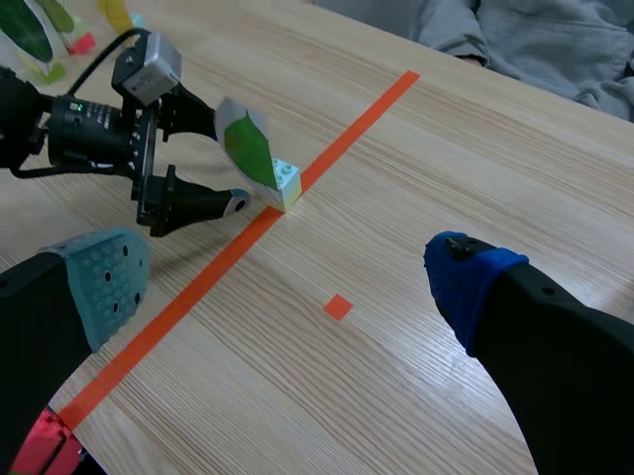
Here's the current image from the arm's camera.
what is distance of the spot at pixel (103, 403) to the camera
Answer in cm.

30.8 cm

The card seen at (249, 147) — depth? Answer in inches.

12.8 in

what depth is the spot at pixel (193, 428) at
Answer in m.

0.296 m

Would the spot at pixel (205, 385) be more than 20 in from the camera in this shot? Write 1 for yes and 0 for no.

0

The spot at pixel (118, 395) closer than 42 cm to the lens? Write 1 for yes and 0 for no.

1

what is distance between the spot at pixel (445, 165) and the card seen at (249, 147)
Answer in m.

0.222 m

